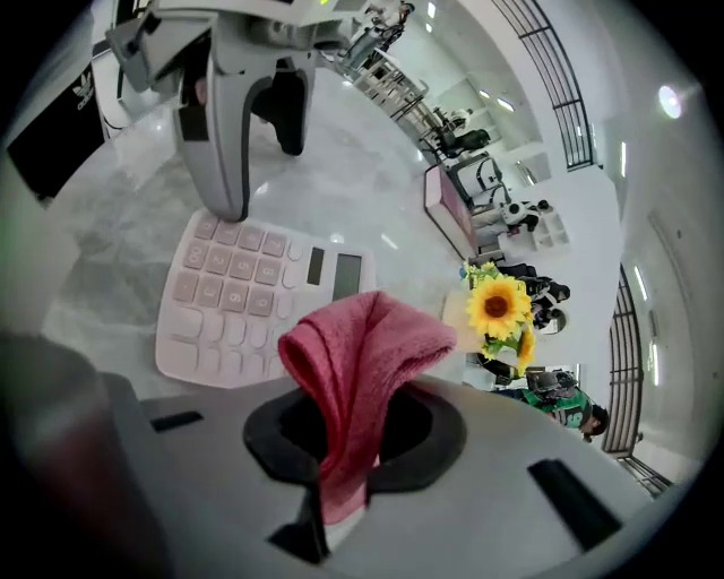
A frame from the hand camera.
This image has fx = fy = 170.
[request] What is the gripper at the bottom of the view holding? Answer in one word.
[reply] Cloth
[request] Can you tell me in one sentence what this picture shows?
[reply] A wide-angle view from a gripper shows it holding a pinkish-red cloth over a pale table with a calculator and sunflowers, with another robotic gripper nearby and people in the room beyond.
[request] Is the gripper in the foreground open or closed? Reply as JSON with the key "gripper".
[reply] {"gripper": "closed"}
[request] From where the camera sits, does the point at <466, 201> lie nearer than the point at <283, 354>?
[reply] No
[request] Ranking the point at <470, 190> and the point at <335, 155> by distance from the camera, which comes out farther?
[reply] I think the point at <470, 190>.
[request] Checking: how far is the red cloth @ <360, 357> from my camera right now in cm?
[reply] Close to 8.2 centimetres.
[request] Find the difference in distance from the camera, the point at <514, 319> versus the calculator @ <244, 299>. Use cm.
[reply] Approximately 9.2 centimetres.
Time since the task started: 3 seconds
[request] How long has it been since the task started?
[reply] It has been 3 seconds since the task started.
